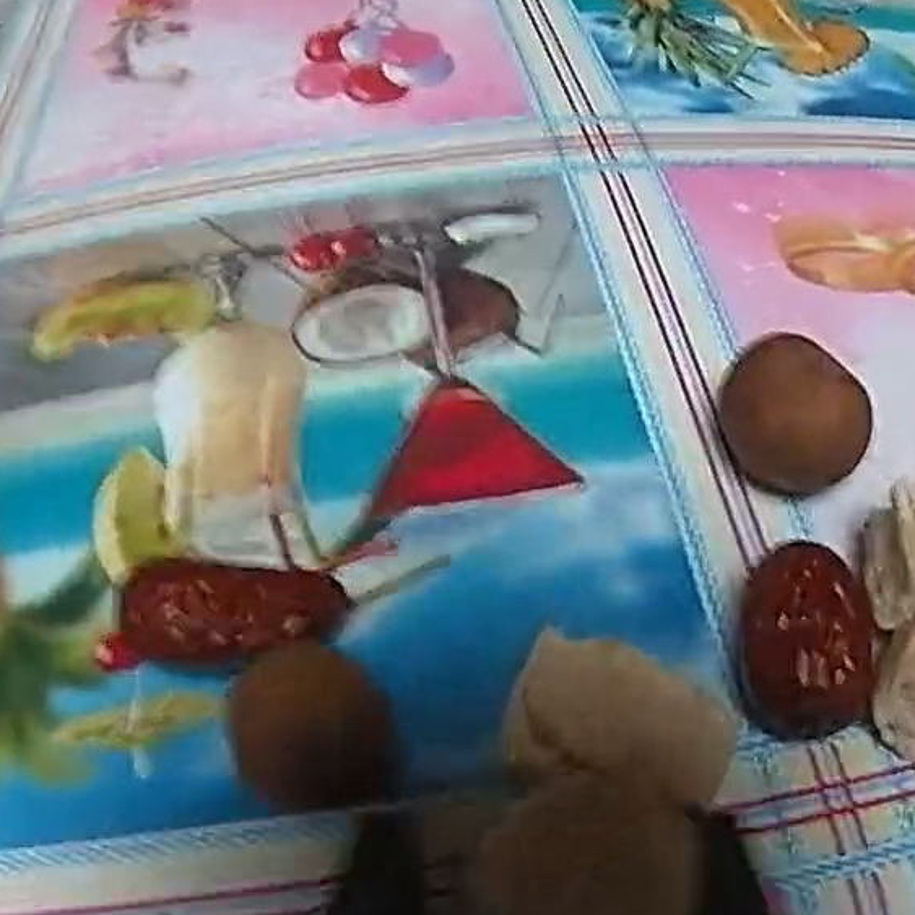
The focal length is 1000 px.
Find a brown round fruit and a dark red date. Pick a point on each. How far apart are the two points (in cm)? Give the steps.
Brown round fruit: pixel (793, 418), depth ≈ 14.3 cm
Dark red date: pixel (802, 623), depth ≈ 12.9 cm
Difference in the image plane ≈ 3.0 cm
Depth difference = 14.3 - 12.9 = 1.4 cm
Straight-line distance = √(difference in the image plane² + depth difference²) = √(3.0² + 1.4²) = 3.3 cm
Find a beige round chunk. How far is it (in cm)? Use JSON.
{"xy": [585, 888], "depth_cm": 10.1}
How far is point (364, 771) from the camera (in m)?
0.119
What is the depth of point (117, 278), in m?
0.174
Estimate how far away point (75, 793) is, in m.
0.125
